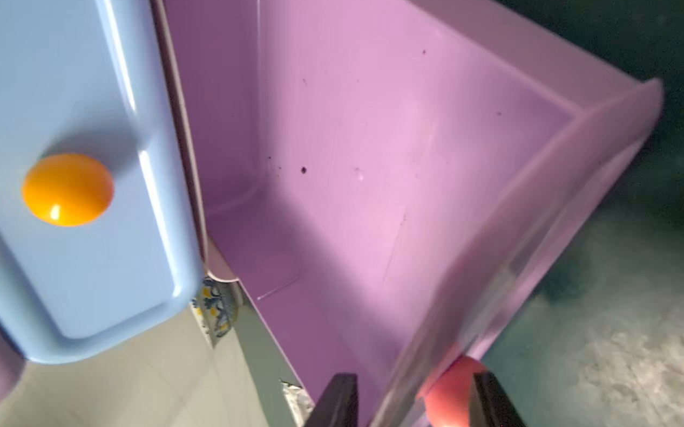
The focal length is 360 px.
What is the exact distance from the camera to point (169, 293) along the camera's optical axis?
204 millimetres

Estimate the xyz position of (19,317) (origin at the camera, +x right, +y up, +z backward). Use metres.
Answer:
(-0.125, -0.038, -0.169)

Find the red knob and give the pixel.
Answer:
(452, 408)

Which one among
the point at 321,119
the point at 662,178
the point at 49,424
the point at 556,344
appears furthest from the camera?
the point at 49,424

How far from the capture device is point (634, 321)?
0.095 meters

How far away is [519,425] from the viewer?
0.232 feet

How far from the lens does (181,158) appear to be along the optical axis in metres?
0.172

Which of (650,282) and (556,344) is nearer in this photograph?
(650,282)

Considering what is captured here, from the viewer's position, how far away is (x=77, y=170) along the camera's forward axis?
139 millimetres

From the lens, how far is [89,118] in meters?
0.140

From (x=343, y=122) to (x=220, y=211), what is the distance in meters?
0.127

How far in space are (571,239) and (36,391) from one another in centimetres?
77.3

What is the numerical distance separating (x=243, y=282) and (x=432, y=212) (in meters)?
0.143

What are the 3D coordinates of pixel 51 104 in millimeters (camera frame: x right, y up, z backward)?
(-92, 33, -132)

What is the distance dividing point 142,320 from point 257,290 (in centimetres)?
5.9

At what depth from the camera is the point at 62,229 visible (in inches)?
6.21

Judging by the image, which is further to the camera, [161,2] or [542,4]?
[161,2]

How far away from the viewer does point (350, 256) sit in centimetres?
20.9
